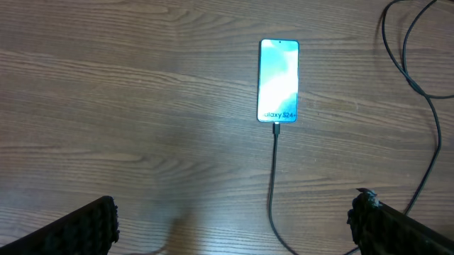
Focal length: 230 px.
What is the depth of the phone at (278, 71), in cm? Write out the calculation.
True span: about 15.5 cm
Edge pixels: (277, 121), (279, 40)
Span in the image = sqrt((279 - 277)^2 + (121 - 40)^2) = 81 px
Distance from the camera = focal length * true span / span in the image = 230 * 15.5 / 81 = 44.0 cm
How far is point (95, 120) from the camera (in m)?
0.424
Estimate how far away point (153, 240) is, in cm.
43.2
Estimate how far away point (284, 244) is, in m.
0.449
